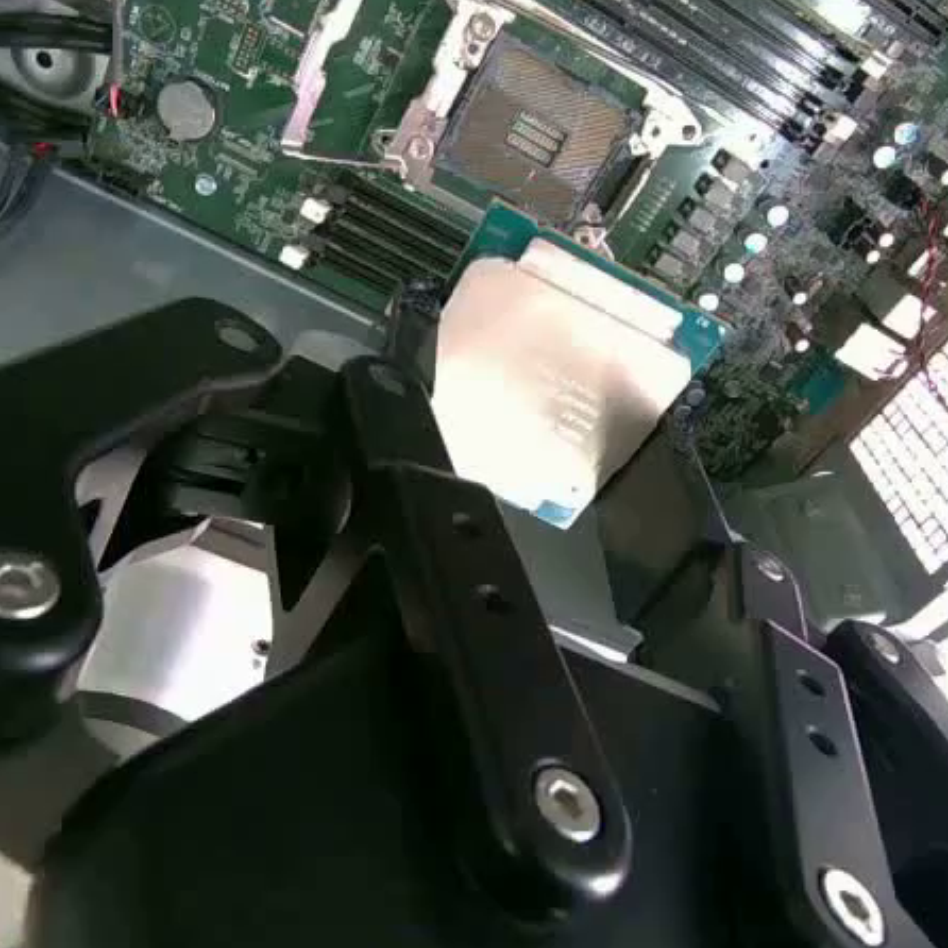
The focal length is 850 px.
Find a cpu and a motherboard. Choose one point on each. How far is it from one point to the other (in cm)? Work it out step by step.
Cpu: at (560, 375), depth ≈ 16.2 cm
Motherboard: at (247, 35), depth ≈ 28.4 cm
Gap in the image plane ≈ 15.6 cm
Depth gap = 28.4 − 16.2 = 12.2 cm
Straight-line distance = √(gap in the image plane² + depth gap²) = √(15.6² + 12.2²) = 19.8 cm
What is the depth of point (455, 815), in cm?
6.5
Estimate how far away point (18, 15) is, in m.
0.29
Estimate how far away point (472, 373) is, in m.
0.16
